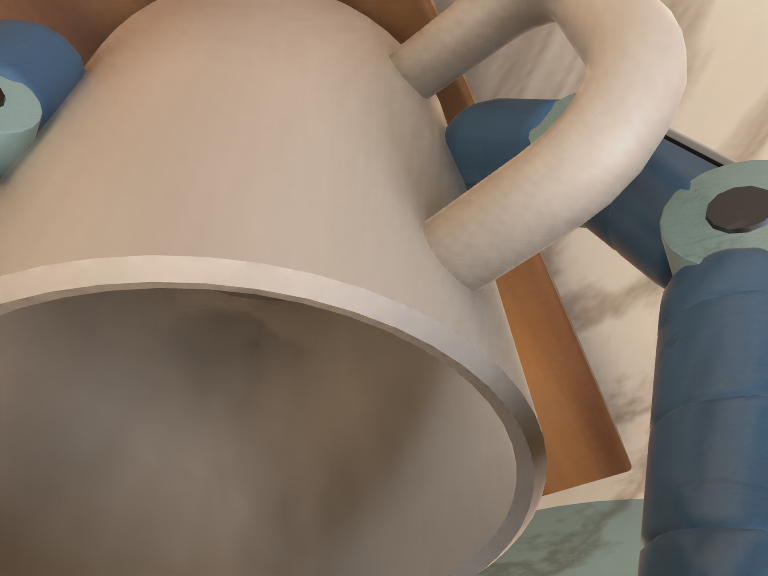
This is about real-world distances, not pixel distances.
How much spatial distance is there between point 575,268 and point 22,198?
0.171 metres

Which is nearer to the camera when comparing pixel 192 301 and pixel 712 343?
pixel 712 343

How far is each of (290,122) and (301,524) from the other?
0.273ft

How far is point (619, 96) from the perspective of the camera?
0.227 feet

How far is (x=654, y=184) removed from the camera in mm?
84

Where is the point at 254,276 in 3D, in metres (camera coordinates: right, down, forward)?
(-0.012, -0.001, 0.062)

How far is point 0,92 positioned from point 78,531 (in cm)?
7.5

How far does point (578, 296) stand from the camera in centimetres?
21.9

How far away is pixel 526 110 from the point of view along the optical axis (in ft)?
0.357

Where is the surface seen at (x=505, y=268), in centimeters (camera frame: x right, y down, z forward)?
(1.4, -0.2, 7.8)

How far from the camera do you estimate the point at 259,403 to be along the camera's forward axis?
0.153 metres

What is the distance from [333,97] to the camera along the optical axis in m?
0.094

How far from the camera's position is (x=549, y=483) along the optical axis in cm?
26.0

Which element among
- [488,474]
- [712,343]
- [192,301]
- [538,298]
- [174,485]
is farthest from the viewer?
[538,298]

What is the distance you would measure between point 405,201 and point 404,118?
26 millimetres

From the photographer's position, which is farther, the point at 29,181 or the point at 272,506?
the point at 272,506

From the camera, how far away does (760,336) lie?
0.063 meters

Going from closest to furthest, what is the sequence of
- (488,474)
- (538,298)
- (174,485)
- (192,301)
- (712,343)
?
(712,343) < (488,474) < (174,485) < (192,301) < (538,298)

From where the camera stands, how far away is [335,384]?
6.08 inches

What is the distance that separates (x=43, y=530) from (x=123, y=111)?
0.240 feet

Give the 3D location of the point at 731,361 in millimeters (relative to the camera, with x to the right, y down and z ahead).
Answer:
(33, 7, 62)

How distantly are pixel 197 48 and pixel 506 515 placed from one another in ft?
0.273

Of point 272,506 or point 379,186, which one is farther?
point 272,506
